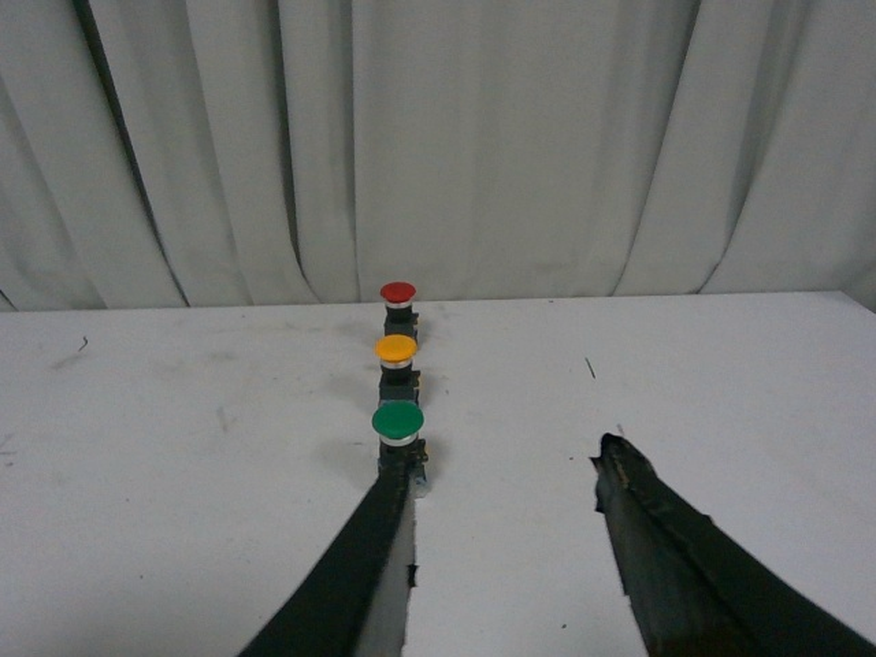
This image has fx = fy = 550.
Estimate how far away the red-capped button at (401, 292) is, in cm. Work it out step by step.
Real size ~ 3.7 cm
Edges: (381, 292), (415, 292)
Size in pixels = 415 - 381 = 34 px
Distance from the camera = focal length * real size / size in pixels = 550 * 3.7 / 34 = 59.9 cm
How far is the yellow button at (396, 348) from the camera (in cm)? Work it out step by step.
Real size ~ 3.7 cm
Edges: (375, 348), (416, 348)
Size in pixels = 416 - 375 = 41 px
Distance from the camera = focal length * real size / size in pixels = 550 * 3.7 / 41 = 49.6 cm
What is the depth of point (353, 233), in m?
0.654
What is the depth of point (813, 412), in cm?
52.1
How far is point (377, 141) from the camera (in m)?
0.584
